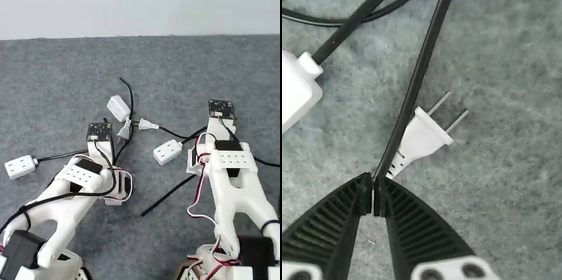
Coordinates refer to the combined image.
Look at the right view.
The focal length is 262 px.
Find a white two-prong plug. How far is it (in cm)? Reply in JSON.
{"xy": [426, 137], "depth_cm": 12.9}
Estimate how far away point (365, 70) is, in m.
0.135
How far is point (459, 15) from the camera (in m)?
0.127
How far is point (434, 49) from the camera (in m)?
0.131
